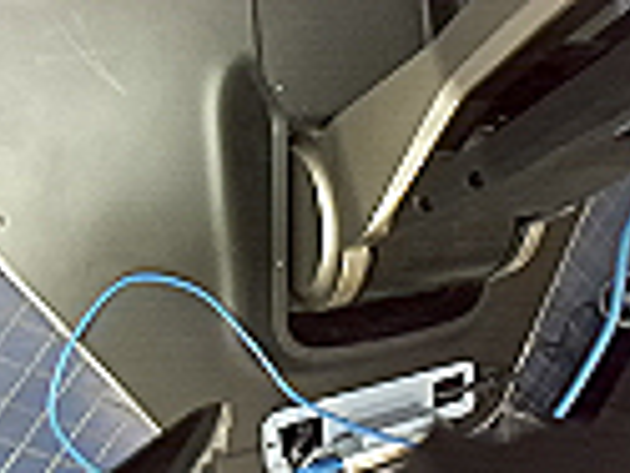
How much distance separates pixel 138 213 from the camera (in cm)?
30.5

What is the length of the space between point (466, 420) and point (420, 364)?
0.09 m

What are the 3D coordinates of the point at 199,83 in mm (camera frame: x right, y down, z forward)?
(-83, -110, 320)

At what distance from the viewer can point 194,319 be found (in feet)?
1.07

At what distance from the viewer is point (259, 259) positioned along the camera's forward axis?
332mm

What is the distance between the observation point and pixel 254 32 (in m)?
0.34

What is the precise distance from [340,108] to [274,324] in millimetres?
199

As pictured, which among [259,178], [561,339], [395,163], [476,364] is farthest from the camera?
[561,339]

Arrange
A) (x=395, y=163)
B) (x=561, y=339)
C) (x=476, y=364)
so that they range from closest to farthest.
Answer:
(x=395, y=163)
(x=476, y=364)
(x=561, y=339)

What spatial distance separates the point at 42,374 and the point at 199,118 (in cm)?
46.7

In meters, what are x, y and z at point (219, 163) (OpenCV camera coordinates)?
(-0.070, -0.053, 0.325)

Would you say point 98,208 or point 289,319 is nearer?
point 98,208

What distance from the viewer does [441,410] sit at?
0.44 meters

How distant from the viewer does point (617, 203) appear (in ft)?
3.68

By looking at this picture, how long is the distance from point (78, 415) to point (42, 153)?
0.47 meters

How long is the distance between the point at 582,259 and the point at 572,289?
0.07 meters

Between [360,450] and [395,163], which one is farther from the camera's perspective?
[360,450]

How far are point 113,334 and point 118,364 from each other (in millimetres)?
22

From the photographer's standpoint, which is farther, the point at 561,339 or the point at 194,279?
the point at 561,339

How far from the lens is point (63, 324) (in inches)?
11.21

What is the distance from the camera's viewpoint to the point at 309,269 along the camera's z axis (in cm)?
30.3

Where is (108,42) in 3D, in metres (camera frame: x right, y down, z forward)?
(-0.137, -0.129, 0.294)

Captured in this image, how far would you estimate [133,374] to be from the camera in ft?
1.01
